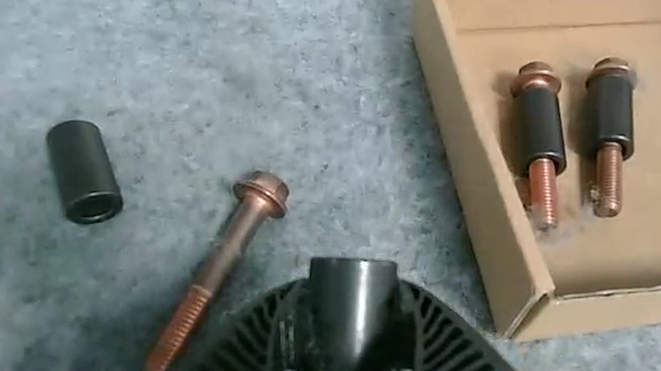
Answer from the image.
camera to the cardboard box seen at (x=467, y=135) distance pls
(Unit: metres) Roughly 0.194 metres.
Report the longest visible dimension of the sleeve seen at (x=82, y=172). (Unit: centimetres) Roughly 3.7 centimetres.
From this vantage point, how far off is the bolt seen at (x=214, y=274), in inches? Roughly 7.1 inches.
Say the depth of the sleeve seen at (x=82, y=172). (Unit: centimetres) Roughly 18.8 centimetres.
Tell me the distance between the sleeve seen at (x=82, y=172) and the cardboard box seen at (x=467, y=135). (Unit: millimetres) Roughly 129 millimetres.
